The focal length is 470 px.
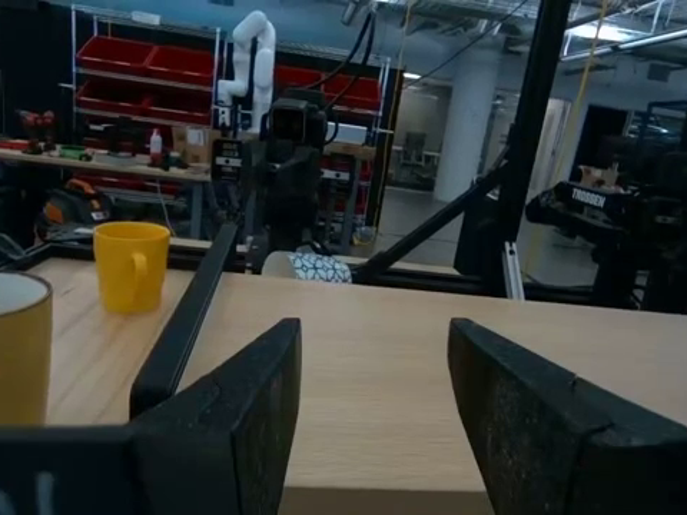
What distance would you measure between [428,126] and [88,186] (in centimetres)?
287.0

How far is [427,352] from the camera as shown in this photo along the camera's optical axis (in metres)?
0.24

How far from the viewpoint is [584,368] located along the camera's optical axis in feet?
0.81

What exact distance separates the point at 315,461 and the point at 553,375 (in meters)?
0.10

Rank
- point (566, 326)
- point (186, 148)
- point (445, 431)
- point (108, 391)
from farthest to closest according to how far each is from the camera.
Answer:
point (186, 148)
point (108, 391)
point (566, 326)
point (445, 431)

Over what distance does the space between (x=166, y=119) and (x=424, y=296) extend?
142.38 inches

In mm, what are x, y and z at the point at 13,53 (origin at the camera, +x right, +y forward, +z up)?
(-2376, 3294, 1468)

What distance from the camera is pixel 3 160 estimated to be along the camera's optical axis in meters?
2.57

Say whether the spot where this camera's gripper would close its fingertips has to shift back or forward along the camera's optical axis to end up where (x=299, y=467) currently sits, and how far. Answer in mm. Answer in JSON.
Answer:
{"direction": "forward", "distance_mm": 39}

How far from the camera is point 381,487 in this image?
14.7cm

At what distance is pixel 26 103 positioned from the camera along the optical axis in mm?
3347

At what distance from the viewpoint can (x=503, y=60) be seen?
421.6 cm

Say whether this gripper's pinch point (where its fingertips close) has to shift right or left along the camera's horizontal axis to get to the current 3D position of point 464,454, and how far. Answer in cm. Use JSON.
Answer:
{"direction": "right", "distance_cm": 3.4}

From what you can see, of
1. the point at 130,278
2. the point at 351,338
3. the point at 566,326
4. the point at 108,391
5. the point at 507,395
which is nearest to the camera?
the point at 507,395

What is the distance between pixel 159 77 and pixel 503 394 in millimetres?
3977

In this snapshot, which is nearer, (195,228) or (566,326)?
(566,326)

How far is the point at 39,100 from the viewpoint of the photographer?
3.38 meters

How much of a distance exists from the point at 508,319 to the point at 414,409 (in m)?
0.14

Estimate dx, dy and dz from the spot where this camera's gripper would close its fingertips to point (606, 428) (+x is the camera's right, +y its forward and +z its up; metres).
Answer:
(0.024, -0.051, -0.002)

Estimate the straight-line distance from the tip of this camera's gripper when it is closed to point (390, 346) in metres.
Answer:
0.13

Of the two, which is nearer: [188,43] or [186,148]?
[186,148]

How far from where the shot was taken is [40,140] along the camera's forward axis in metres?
2.86

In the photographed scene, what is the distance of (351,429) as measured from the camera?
6.68 inches

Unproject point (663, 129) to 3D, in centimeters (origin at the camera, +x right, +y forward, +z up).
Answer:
(280.8, 406.1, 112.5)

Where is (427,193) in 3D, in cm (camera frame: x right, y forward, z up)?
(79.9, 445.4, 60.9)

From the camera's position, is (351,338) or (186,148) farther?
(186,148)

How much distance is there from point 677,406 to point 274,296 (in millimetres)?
216
